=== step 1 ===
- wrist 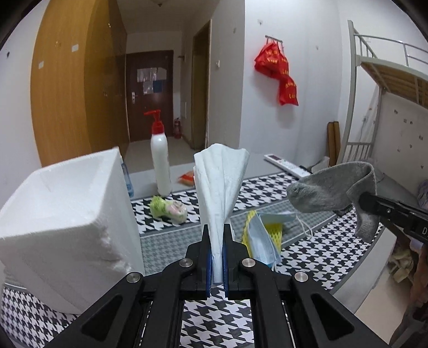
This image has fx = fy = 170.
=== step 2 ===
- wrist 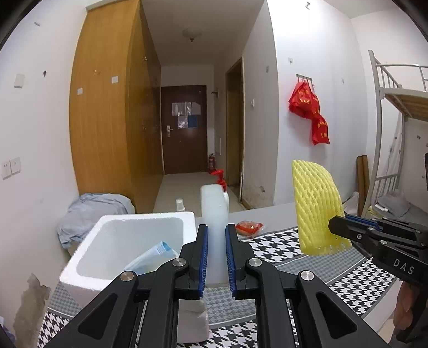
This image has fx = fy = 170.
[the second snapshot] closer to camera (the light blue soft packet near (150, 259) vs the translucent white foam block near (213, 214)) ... The translucent white foam block
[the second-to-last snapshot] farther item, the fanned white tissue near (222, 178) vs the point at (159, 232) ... The point at (159, 232)
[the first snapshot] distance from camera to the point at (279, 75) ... 121.9 centimetres
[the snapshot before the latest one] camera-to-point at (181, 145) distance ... 324.2 centimetres
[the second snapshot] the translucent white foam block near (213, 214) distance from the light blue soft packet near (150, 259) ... 15.1 centimetres
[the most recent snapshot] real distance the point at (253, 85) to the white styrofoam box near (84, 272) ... 203.2 centimetres
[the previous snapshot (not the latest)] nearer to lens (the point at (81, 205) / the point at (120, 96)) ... The point at (81, 205)
